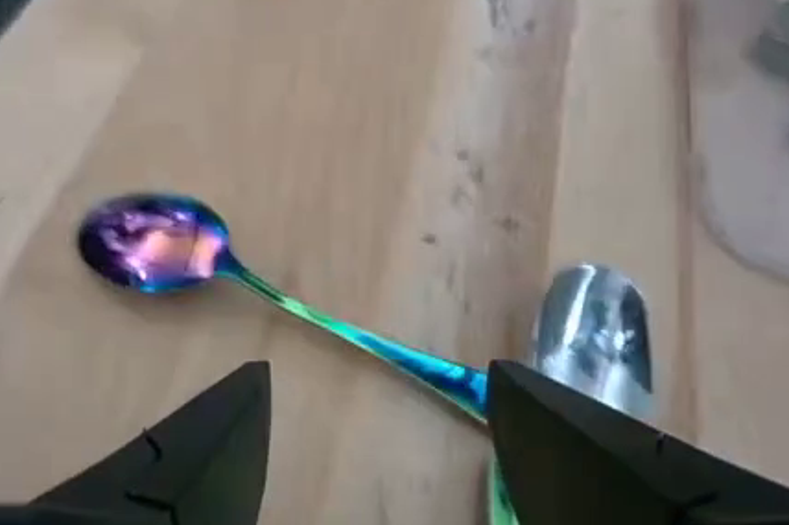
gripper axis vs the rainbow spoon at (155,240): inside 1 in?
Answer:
No
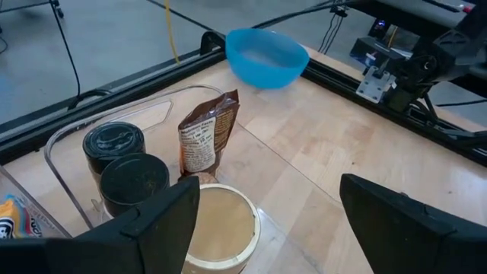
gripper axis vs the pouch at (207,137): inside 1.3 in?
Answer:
No
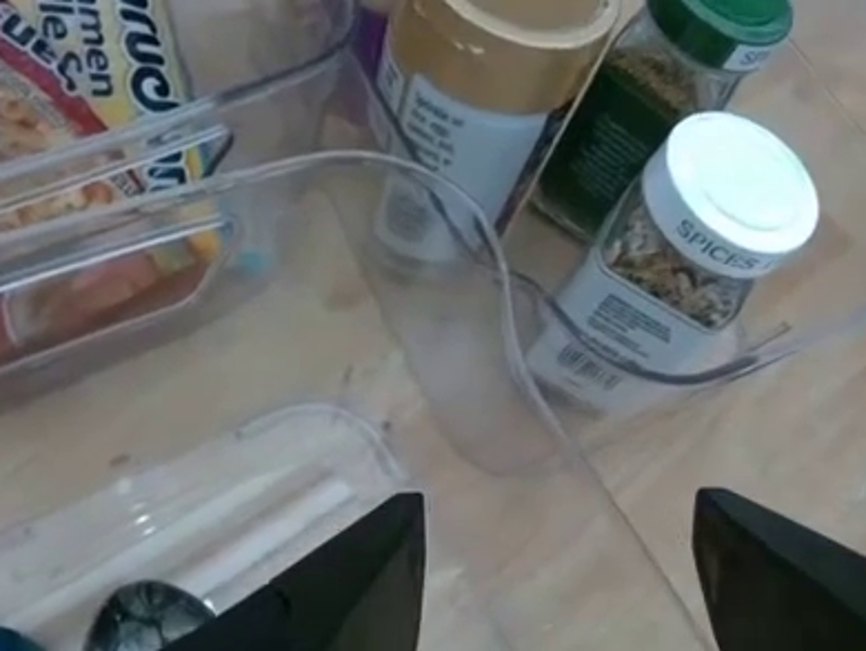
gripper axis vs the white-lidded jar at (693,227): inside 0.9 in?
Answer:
No
